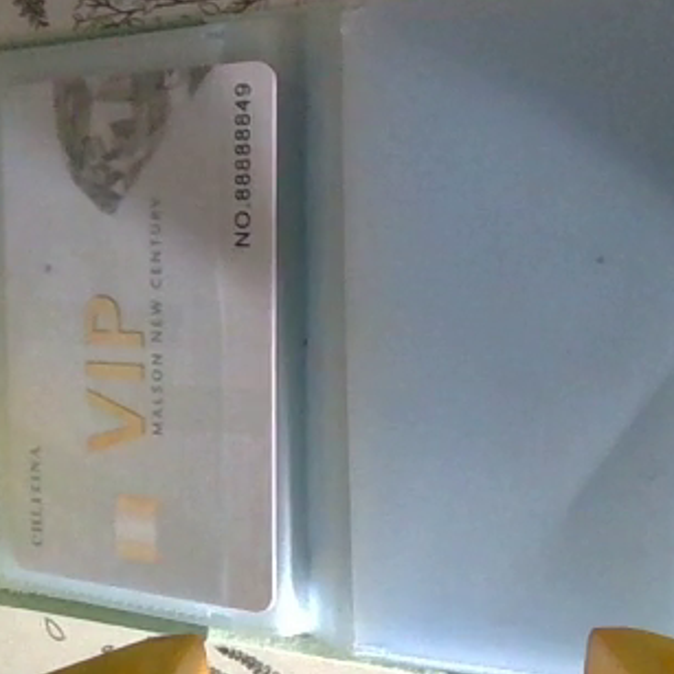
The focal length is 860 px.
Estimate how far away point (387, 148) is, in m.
0.120
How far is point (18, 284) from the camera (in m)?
0.149
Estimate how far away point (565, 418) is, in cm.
11.4
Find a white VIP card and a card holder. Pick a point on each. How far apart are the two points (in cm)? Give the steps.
White VIP card: at (130, 178), depth ~ 13.8 cm
Card holder: at (560, 187), depth ~ 11.2 cm
Gap in the image plane ~ 6.4 cm
Depth gap = 13.8 - 11.2 = 2.6 cm
Distance = sqrt(gap in the image plane**2 + depth gap**2) = sqrt(6.4**2 + 2.6**2) = 6.9 cm
